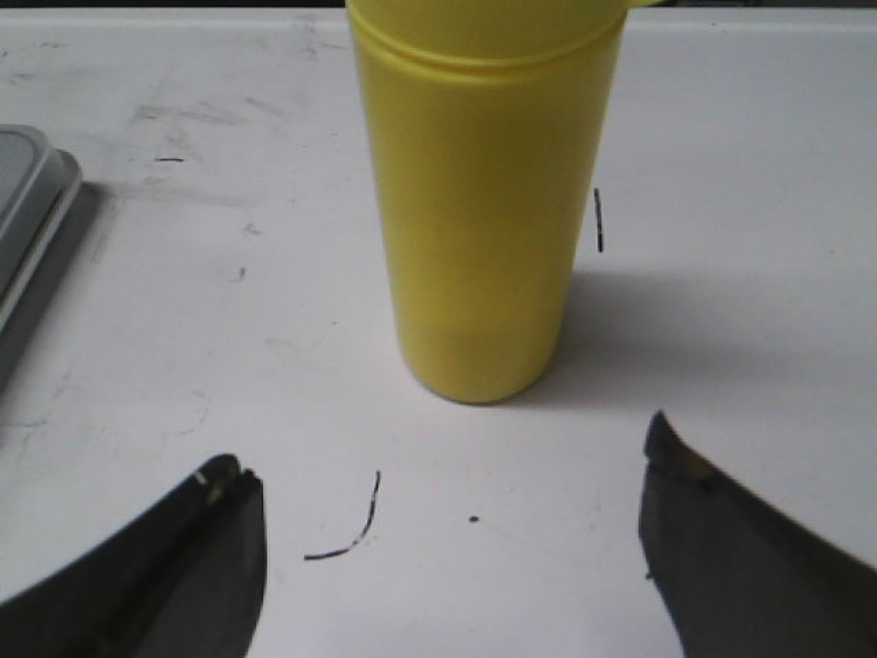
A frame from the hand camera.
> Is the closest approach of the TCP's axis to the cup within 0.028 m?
no
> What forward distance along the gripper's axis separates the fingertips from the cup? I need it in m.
0.046 m
